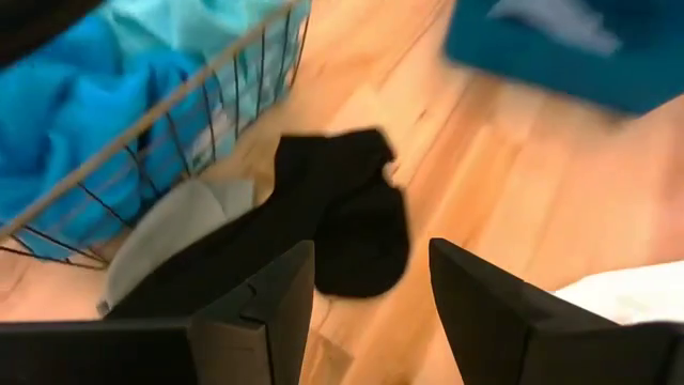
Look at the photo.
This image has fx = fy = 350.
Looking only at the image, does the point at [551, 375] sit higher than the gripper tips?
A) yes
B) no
B)
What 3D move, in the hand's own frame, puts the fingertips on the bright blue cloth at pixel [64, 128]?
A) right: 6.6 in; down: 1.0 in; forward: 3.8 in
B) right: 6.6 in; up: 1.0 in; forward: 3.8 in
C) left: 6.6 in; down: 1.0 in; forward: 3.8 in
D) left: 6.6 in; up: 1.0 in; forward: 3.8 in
D)
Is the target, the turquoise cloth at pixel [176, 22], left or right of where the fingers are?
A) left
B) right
A)
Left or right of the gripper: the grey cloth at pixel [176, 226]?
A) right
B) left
B)
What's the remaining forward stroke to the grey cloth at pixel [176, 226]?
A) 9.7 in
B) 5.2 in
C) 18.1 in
B)
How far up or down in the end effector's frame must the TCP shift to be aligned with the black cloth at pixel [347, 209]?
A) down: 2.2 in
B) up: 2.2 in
A)
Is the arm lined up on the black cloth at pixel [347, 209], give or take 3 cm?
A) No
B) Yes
A)
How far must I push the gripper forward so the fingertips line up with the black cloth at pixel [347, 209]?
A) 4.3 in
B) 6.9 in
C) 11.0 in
B)
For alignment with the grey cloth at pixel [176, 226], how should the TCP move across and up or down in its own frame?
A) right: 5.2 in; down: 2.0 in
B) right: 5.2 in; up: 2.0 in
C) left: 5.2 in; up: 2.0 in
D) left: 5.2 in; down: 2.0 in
D)
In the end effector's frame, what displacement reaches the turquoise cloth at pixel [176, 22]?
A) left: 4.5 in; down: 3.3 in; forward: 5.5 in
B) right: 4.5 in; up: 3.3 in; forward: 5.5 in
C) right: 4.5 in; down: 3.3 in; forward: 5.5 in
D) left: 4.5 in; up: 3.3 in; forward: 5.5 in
D)
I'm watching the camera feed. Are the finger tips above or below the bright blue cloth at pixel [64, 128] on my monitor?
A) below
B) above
A)
